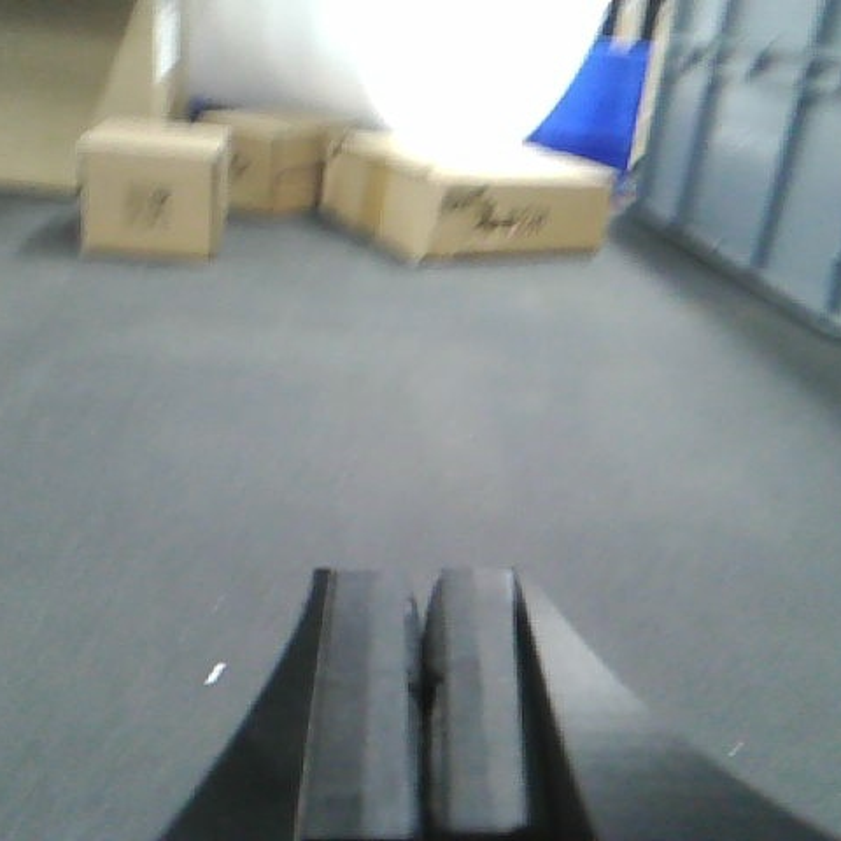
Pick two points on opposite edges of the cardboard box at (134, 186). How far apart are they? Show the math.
Real size ≈ 12.3 cm
Edges: (83, 184), (226, 191)
Size in the image = √((226 − 83)² + (191 − 184)²) = 143 px
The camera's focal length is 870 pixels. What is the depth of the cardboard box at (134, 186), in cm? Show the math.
Distance = focal length × real size ÷ size in the image = 870 × 12.3 ÷ 143 = 74.8 cm
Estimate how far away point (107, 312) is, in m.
0.66
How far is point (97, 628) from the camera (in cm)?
34.3
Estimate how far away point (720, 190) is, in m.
1.00
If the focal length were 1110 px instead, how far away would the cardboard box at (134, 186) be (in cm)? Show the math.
Distance = focal length × real size ÷ size in the image = 1110 × 12.3 ÷ 143 = 95.5 cm
